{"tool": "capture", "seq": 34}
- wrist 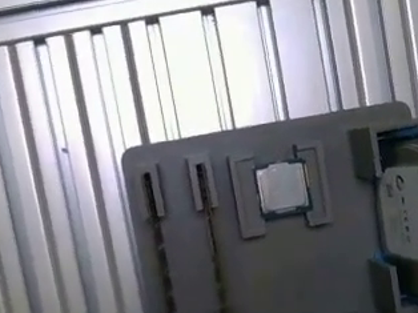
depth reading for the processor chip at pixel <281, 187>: 14.1 in
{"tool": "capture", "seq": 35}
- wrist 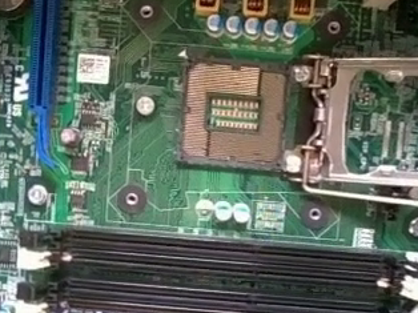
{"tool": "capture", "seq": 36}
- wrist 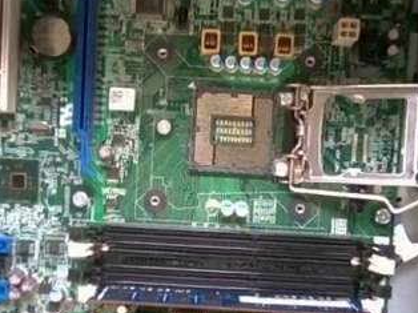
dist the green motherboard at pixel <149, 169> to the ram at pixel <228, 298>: 3.0 in
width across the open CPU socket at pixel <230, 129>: 1.6 in
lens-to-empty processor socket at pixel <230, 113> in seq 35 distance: 8.3 in
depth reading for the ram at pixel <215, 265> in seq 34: 14.5 in
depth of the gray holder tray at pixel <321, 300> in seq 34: 14.8 in
